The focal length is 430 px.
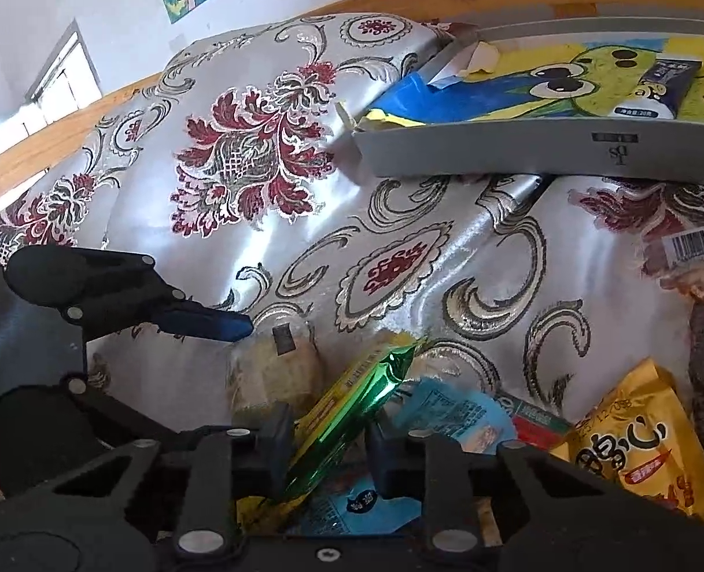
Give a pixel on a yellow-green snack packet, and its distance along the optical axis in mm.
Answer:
(352, 405), 120 mm

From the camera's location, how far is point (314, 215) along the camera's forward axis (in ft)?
1.01

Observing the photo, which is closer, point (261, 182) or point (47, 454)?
point (47, 454)

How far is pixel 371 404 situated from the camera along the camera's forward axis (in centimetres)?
12.1

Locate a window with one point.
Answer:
[62, 73]

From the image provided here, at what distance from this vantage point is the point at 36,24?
3.386 feet

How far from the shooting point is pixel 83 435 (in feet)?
0.40

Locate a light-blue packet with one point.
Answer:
[452,414]

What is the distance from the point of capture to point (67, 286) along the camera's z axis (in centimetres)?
16.6

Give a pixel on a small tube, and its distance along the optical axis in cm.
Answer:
(658, 88), 20.3 cm

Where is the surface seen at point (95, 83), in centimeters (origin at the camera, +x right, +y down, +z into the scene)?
(-76.1, -63.0, 103.9)

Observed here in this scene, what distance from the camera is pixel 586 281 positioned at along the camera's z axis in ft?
0.55

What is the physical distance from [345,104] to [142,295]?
0.758 feet

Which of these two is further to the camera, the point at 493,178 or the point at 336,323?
the point at 493,178

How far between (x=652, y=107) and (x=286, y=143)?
0.873 feet

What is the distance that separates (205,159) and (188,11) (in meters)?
0.59

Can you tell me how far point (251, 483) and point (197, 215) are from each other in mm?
269

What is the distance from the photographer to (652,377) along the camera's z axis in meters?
0.13

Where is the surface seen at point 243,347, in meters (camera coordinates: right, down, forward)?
(-0.058, 0.033, 0.225)

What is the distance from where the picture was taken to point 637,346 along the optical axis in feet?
0.48

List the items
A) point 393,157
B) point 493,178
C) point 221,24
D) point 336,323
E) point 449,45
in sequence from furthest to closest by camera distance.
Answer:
1. point 221,24
2. point 449,45
3. point 393,157
4. point 493,178
5. point 336,323
